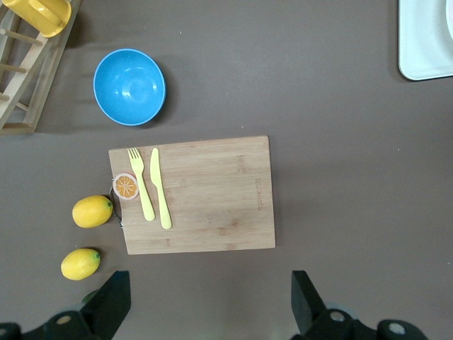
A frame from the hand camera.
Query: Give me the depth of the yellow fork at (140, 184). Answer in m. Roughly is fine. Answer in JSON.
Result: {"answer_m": 0.57}
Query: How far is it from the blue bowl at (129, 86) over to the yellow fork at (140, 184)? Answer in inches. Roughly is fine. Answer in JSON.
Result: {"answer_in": 8}
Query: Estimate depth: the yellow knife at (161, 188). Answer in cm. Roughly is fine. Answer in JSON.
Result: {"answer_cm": 58}
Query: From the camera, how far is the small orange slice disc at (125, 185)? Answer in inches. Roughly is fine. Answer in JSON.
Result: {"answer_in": 23}
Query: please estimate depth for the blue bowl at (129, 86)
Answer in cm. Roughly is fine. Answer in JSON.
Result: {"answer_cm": 54}
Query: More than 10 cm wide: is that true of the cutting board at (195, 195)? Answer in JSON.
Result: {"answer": true}
